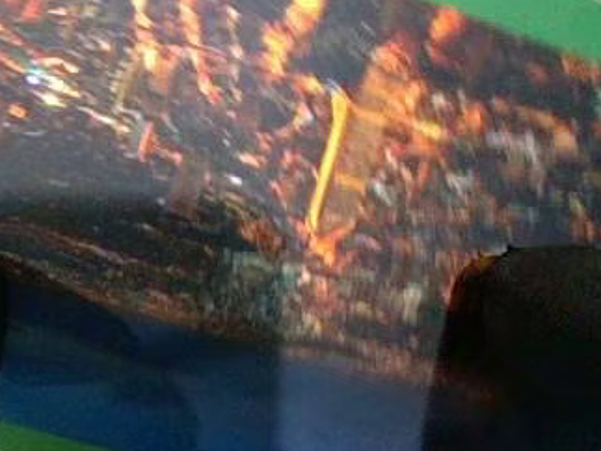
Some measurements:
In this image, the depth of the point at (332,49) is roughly 10.1 centimeters.
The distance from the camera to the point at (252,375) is 10.0 centimeters.
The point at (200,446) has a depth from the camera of 9.9 centimeters.
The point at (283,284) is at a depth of 10.1 centimeters.
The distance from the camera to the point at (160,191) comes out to 9.7 centimeters.
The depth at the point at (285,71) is 10.0 centimeters.
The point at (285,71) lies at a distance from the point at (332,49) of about 0.7 centimeters.
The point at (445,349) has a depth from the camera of 10.4 centimeters.
